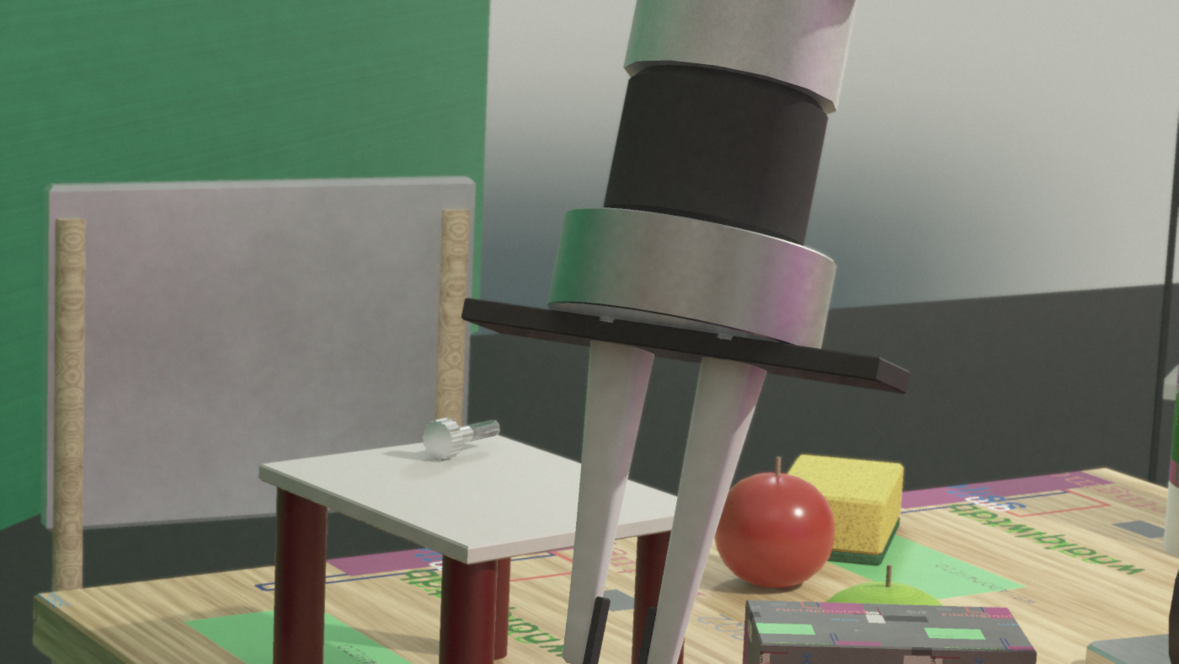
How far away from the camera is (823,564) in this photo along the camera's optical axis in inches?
61.48

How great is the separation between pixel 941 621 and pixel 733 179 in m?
0.564

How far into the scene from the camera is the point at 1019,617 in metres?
1.535

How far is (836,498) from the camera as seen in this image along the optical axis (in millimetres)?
1621

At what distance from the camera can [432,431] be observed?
1.371 m

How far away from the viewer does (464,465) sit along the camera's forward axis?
136.4 centimetres

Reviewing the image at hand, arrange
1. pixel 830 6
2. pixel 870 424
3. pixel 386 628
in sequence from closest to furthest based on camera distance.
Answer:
pixel 830 6 → pixel 386 628 → pixel 870 424

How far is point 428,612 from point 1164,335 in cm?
196.7

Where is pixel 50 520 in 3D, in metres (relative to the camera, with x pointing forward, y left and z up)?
(2.708, 0.504, -0.176)

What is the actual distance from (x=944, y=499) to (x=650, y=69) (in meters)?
1.070

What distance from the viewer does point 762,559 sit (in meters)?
1.543

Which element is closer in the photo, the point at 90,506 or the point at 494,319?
the point at 494,319

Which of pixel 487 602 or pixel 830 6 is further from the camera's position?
pixel 487 602

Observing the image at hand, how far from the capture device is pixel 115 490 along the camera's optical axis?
2.728 metres

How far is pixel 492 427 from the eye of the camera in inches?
54.89

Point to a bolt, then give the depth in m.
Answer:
(453,436), 1.364 m

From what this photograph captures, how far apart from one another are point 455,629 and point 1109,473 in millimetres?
741

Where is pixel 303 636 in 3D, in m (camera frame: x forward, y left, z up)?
(1.349, 0.133, -0.142)
